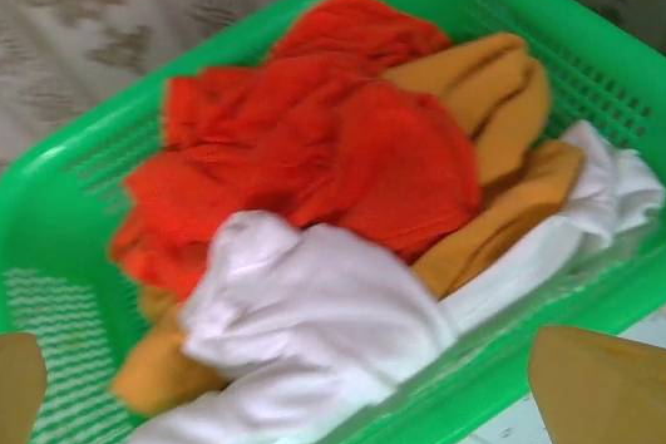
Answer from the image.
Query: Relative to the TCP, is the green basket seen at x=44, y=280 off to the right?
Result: No
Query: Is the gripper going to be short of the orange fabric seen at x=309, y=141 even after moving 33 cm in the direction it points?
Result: No
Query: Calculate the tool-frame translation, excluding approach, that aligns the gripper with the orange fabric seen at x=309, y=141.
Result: 1.5 cm to the right, then 2.8 cm down
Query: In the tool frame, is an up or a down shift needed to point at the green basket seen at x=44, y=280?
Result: Down
